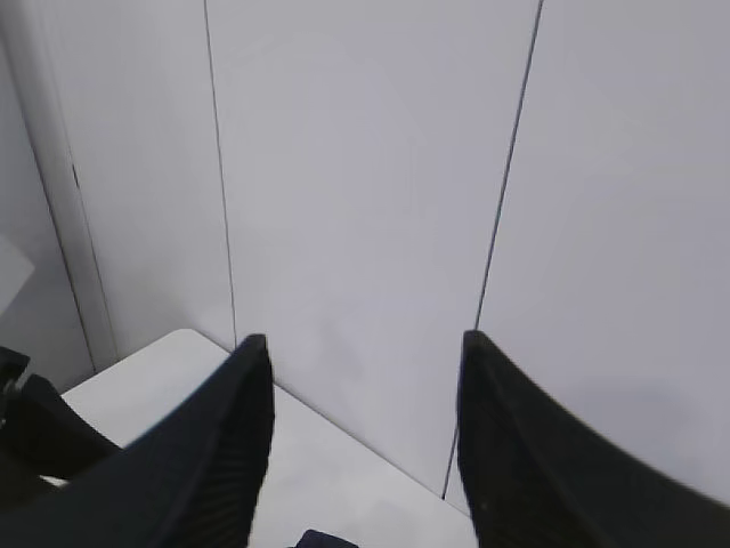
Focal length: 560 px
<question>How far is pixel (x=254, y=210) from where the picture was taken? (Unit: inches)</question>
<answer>27.7 inches or so.</answer>
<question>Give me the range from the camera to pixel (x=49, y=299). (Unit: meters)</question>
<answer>About 1.174 meters.</answer>
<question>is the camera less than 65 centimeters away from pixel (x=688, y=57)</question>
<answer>yes</answer>
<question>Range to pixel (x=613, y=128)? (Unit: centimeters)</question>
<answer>39.5 centimeters.</answer>
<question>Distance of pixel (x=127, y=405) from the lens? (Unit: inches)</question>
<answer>Depth: 31.8 inches.</answer>
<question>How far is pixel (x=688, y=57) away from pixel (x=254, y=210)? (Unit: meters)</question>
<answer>I'd say 0.494 meters.</answer>
